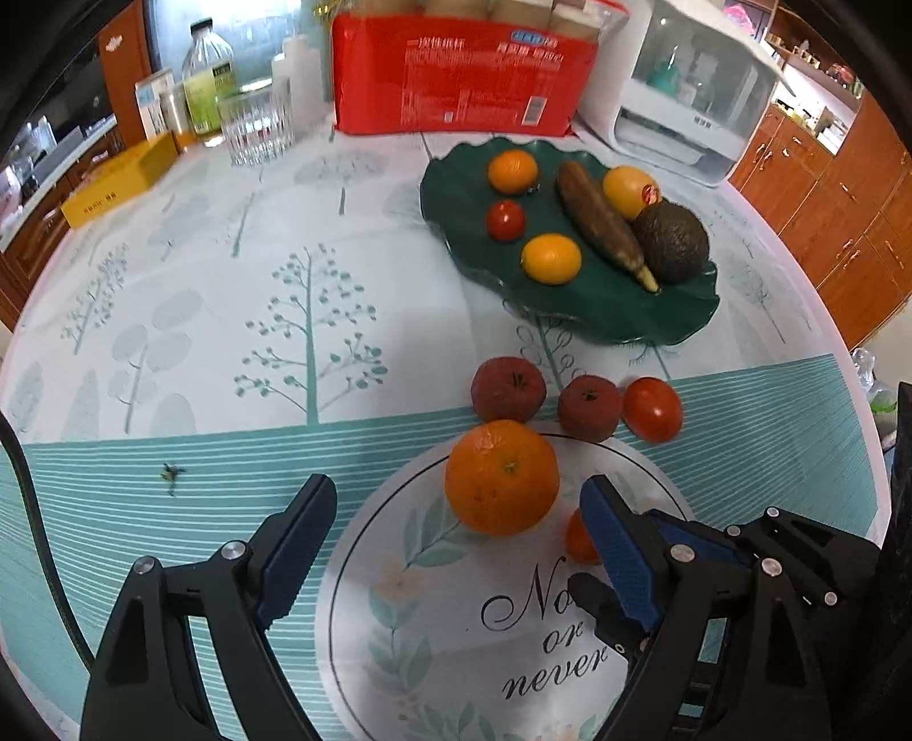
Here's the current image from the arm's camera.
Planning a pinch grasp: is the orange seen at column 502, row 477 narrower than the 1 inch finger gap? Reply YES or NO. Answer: NO
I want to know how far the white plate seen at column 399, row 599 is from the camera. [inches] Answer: around 5.0 inches
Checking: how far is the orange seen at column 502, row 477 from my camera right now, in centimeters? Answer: around 12.1 centimeters
